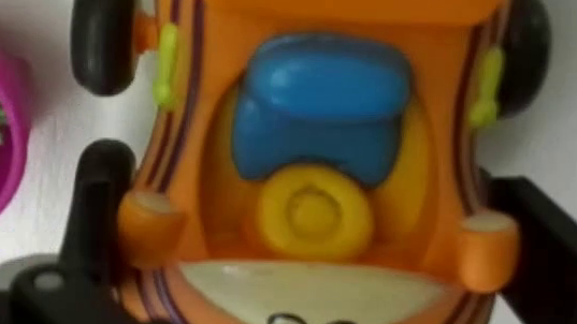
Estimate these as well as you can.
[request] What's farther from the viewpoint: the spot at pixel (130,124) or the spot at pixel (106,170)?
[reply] The spot at pixel (130,124).
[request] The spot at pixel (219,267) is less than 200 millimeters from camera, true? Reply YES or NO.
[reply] YES.
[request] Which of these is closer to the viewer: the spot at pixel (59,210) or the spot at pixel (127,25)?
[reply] The spot at pixel (127,25).
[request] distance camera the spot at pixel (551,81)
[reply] 208 millimeters.
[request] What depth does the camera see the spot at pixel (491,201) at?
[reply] 166 millimeters.
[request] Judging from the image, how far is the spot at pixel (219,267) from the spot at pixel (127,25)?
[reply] 51 millimeters.
